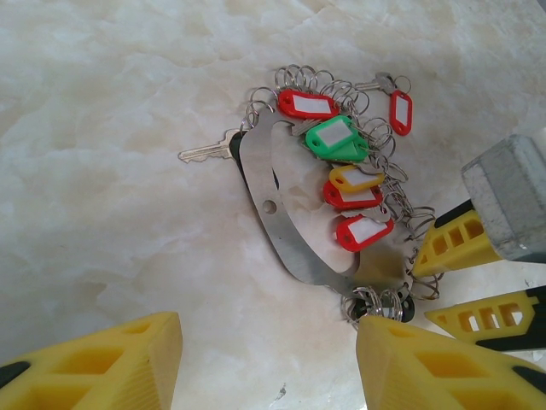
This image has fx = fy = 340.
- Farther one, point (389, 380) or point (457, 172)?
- point (457, 172)
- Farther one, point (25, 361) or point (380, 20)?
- point (380, 20)
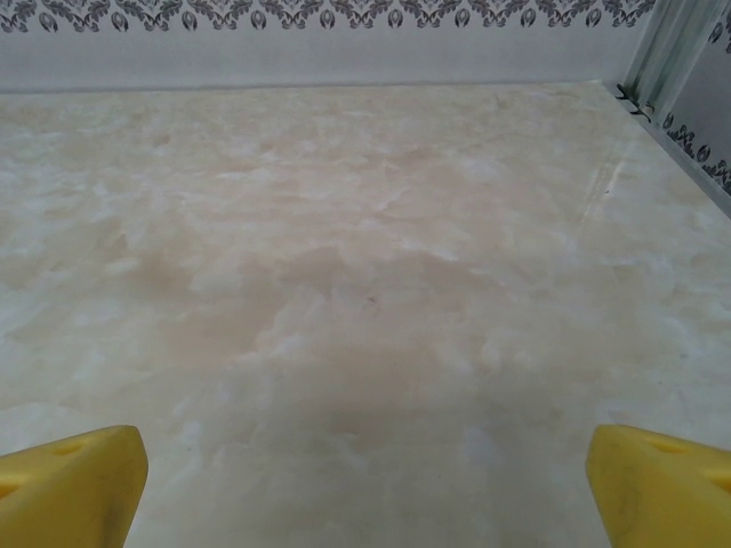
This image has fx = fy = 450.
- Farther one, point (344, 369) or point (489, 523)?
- point (344, 369)
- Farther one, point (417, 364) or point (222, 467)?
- point (417, 364)
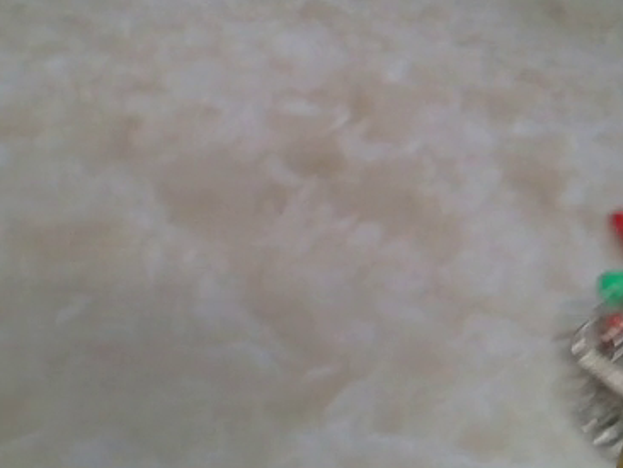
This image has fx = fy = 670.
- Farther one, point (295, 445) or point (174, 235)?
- point (174, 235)
